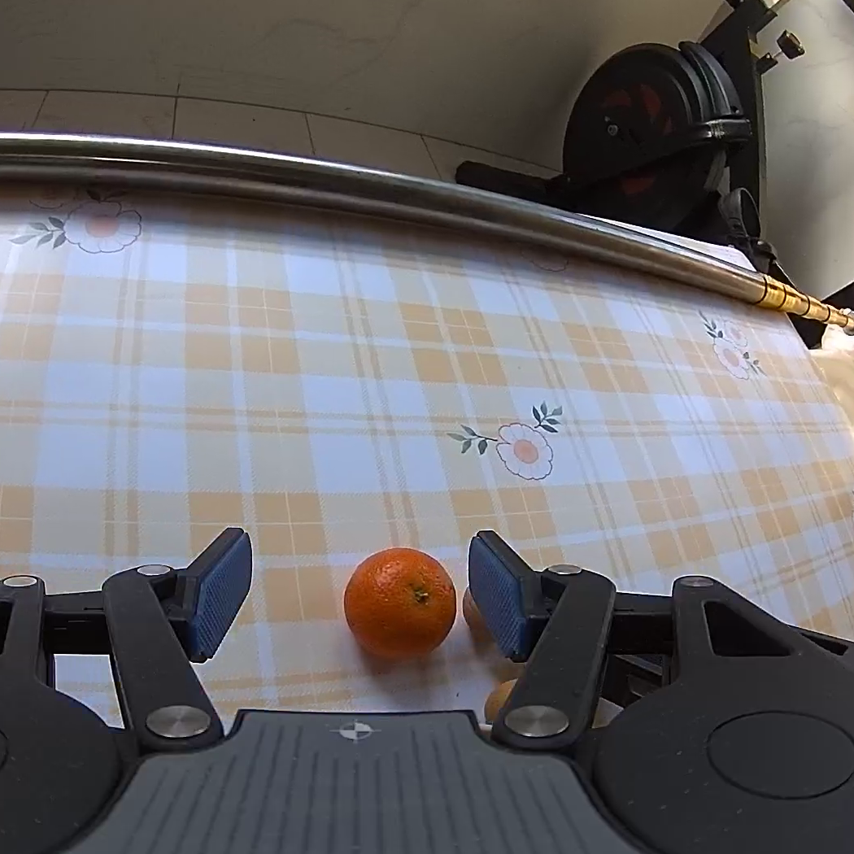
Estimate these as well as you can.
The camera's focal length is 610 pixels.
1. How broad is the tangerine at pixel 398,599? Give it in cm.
Close to 3.7 cm.
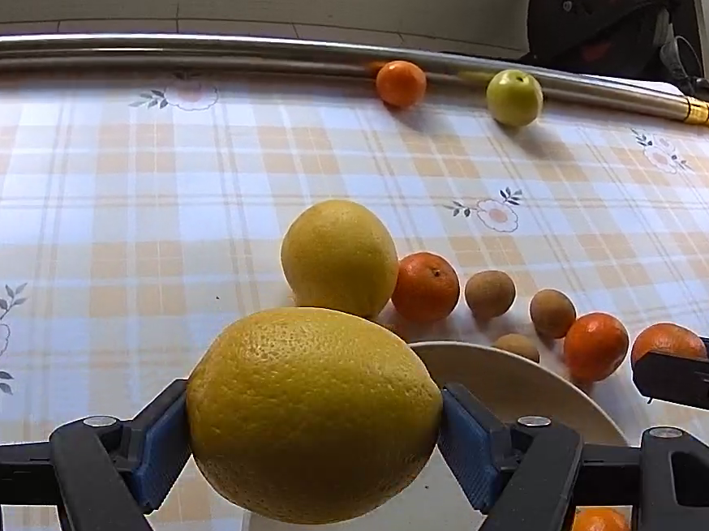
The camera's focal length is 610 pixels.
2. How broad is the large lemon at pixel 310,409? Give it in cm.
Close to 5.6 cm.
